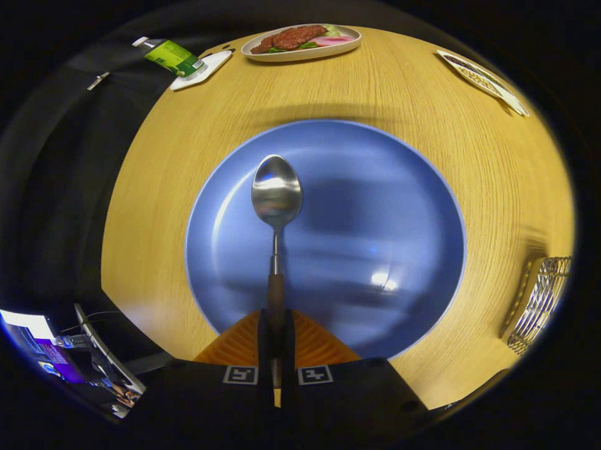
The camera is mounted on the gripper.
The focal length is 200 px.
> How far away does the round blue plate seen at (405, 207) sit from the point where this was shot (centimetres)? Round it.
13 centimetres
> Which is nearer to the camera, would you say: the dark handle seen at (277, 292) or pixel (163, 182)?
The dark handle seen at (277, 292)
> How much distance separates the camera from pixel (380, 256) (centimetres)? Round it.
13 centimetres
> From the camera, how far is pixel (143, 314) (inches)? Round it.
8 inches
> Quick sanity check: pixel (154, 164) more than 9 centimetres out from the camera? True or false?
True
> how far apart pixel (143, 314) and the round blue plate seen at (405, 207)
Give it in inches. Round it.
13 inches
